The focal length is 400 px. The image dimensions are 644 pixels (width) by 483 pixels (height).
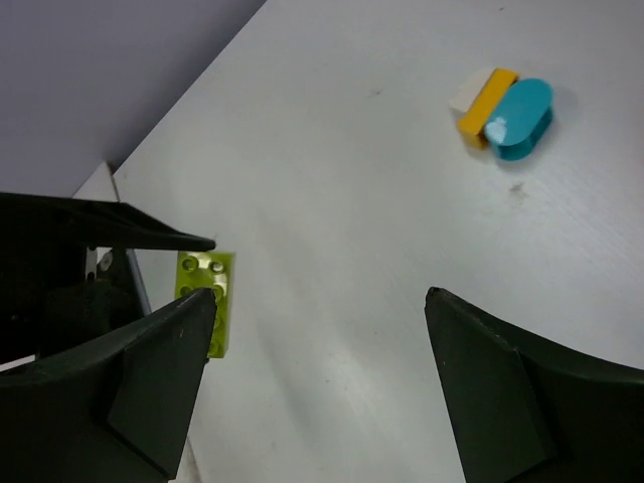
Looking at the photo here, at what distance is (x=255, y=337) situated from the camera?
1.456ft

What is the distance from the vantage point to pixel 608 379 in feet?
0.20

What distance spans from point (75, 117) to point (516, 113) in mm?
640

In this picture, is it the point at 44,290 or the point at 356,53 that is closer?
the point at 44,290

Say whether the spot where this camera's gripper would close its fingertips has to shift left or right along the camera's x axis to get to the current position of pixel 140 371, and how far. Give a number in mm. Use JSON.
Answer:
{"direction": "left", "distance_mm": 41}

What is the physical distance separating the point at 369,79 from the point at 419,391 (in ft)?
1.11

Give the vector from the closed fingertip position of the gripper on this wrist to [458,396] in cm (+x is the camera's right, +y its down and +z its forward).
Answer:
(4.0, 2.4, -3.5)

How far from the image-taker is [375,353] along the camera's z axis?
0.37m

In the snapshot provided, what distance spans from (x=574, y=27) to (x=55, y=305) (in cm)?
46.2

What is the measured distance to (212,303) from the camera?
0.15 m

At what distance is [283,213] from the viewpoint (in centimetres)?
47.0

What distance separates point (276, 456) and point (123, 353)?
0.36 metres

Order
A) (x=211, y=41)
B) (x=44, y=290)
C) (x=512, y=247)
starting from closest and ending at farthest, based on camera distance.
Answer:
(x=44, y=290)
(x=512, y=247)
(x=211, y=41)

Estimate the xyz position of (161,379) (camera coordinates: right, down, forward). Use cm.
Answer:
(-4.0, 3.6, 10.1)

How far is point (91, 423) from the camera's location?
71 mm

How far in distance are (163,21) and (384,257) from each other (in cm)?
49.5

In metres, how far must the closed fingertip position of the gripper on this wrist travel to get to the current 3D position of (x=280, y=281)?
0.30

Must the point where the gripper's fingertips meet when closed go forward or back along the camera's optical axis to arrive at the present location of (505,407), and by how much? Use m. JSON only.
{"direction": "back", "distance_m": 0.065}

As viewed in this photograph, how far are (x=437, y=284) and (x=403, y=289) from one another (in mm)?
32

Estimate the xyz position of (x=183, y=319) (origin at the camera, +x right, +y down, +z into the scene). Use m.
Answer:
(-0.040, 0.024, 0.118)

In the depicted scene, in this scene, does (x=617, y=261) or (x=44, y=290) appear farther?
(x=617, y=261)

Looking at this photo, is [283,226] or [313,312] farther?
[283,226]

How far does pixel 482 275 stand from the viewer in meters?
0.34

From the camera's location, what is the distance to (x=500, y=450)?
0.09 metres

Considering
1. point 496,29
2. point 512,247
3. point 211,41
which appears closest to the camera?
point 512,247

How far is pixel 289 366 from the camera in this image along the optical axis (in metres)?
0.41

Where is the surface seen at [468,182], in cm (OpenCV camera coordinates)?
(13.9, -5.3, 36.6)
